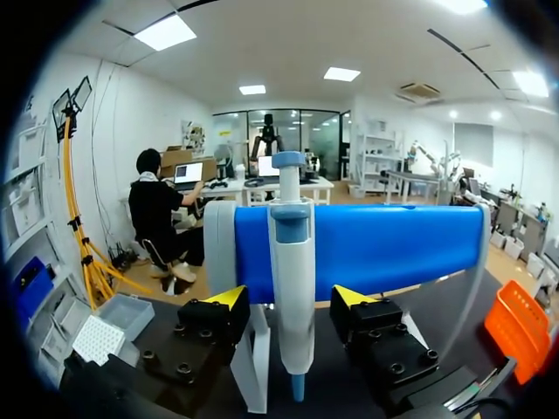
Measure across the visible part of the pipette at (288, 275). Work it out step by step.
True size ≈ 2.2 cm
Edges: (273, 276), (315, 275)
Size in the image = √((315 - 273)² + (276 - 275)²) = 42 px
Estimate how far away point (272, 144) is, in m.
2.787
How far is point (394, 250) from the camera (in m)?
0.122
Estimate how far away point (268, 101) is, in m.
4.801
